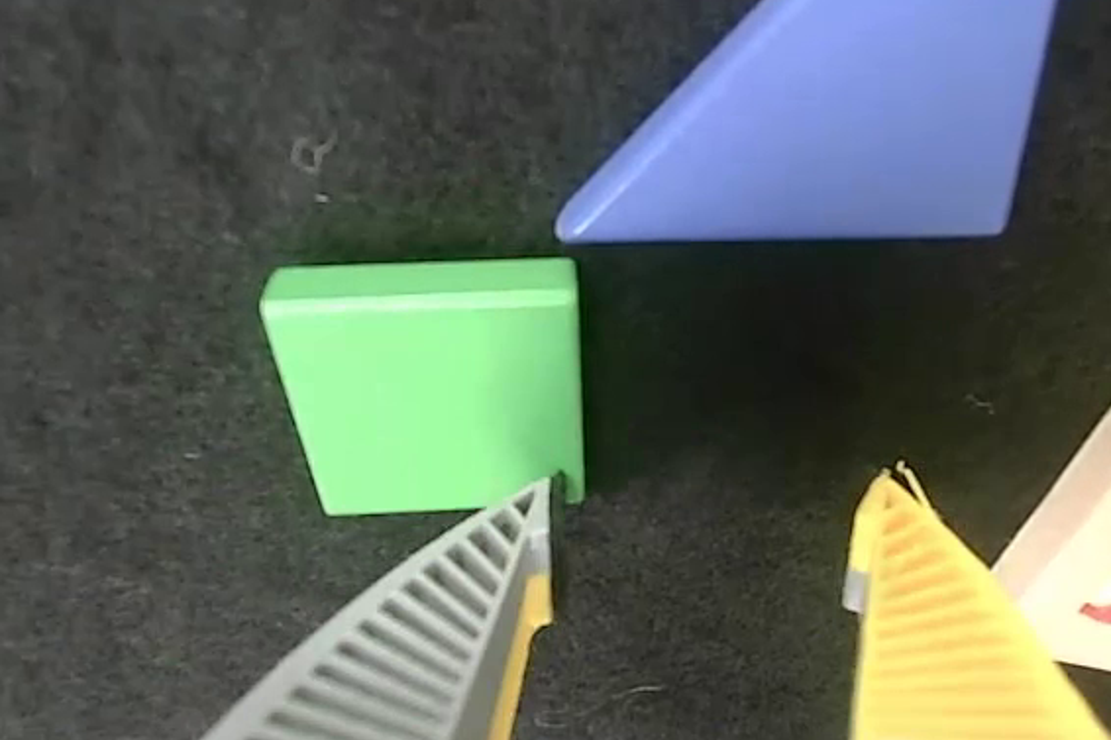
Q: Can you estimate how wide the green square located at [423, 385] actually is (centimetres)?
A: For the green square located at [423, 385], the width is 3.6 cm.
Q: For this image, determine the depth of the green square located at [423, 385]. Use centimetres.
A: Looking through the camera, the green square located at [423, 385] is about 10.8 cm away.
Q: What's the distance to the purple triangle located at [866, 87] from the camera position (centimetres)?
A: Looking through the camera, the purple triangle located at [866, 87] is about 8.7 cm away.
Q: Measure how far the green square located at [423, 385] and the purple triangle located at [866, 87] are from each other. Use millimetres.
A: The green square located at [423, 385] and the purple triangle located at [866, 87] are 60 mm apart.
